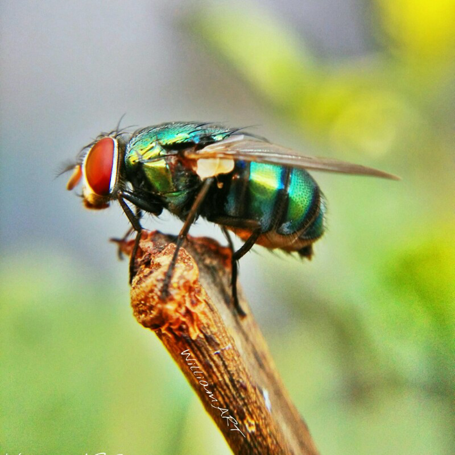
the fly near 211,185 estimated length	1 cm
